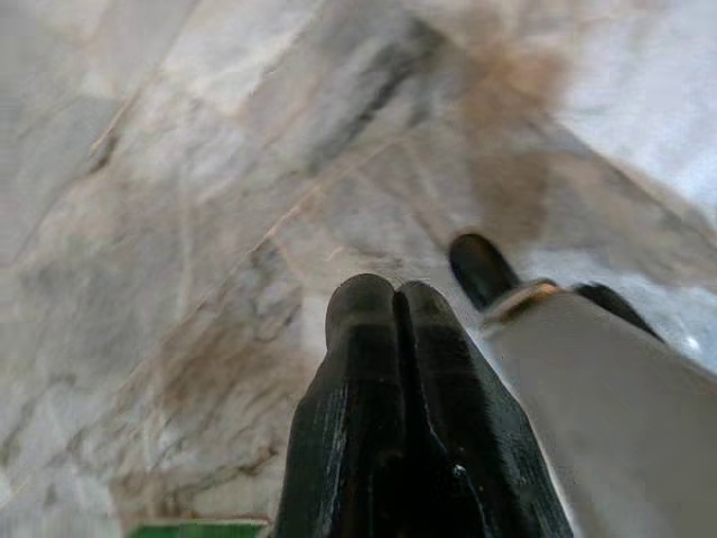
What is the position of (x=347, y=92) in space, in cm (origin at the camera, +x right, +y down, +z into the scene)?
(-2.3, -25.2, 65.0)

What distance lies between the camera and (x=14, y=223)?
85.2 centimetres

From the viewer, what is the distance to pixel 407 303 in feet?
0.27

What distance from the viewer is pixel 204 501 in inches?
31.62

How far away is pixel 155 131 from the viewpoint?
740 millimetres

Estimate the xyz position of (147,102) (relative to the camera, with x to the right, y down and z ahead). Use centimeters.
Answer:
(-35.7, -27.2, 74.1)

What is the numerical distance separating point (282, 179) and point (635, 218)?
0.49m

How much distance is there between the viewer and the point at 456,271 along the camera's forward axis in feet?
2.09

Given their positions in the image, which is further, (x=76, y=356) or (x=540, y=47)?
(x=76, y=356)

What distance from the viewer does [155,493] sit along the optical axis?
0.83 m

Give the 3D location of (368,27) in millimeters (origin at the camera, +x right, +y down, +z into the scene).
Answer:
(5, -337, 634)

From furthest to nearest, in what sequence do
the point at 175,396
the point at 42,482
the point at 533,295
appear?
the point at 42,482 > the point at 175,396 > the point at 533,295

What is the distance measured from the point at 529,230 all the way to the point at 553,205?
4.5 centimetres

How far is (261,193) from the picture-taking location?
697 mm

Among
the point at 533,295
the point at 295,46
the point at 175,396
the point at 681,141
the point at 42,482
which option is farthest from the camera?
the point at 42,482

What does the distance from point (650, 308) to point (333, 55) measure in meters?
0.56

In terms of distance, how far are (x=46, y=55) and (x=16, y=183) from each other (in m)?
0.24

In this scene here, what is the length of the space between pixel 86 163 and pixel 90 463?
56.2 centimetres

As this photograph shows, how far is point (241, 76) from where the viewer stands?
685 millimetres

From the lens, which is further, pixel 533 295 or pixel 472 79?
pixel 472 79

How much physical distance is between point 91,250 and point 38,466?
1.525ft

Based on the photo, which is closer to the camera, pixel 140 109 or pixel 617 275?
pixel 617 275

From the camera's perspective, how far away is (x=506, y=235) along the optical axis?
63.0 cm
